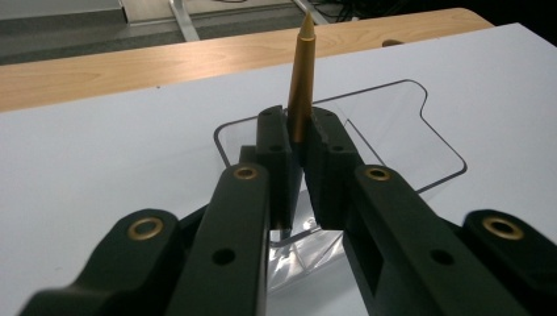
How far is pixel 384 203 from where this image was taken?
0.07 metres

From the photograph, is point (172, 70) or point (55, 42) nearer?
point (172, 70)

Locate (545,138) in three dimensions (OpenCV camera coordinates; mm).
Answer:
(298, -22, 316)

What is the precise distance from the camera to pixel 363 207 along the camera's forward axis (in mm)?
72

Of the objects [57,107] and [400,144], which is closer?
[400,144]

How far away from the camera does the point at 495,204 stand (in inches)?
9.96

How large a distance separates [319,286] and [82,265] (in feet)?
0.51

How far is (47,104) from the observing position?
0.28m

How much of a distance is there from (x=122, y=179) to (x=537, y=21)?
1.36 meters

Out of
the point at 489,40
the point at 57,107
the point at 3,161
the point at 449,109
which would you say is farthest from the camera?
the point at 489,40

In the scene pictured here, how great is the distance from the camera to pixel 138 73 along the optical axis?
12.63 inches

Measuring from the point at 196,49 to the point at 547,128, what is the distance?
42.9cm

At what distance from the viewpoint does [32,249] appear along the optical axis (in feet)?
0.59

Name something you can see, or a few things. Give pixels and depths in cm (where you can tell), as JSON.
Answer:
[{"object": "table", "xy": [163, 65], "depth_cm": 33.4}, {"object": "gold pointed pen-like stick", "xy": [301, 73]}, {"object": "clear plastic tray", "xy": [394, 124]}]

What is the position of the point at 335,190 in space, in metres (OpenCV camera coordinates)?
(0.017, 0.010, 0.087)

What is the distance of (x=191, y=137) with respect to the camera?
0.827ft

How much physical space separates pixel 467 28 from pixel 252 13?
141.5cm

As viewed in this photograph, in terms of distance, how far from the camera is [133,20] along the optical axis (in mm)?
1450
